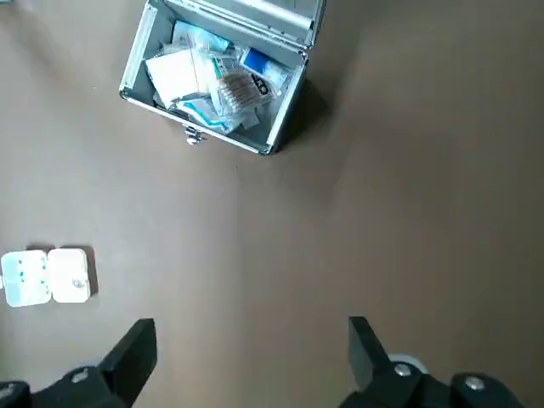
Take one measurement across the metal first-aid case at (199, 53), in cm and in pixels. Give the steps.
Real span ~ 25.9 cm
Edge pixels: (136, 35), (301, 84)
Span in pixels = sqrt((301 - 136)**2 + (84 - 35)**2) = 172 px
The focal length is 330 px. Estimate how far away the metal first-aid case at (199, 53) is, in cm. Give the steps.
Distance = focal length * real span / span in pixels = 330 * 25.9 / 172 = 49.7 cm
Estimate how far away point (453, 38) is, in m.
0.556
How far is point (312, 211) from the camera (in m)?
0.616
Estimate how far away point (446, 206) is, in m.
0.596
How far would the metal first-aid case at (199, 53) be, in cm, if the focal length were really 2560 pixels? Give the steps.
Distance = focal length * real span / span in pixels = 2560 * 25.9 / 172 = 385.5 cm
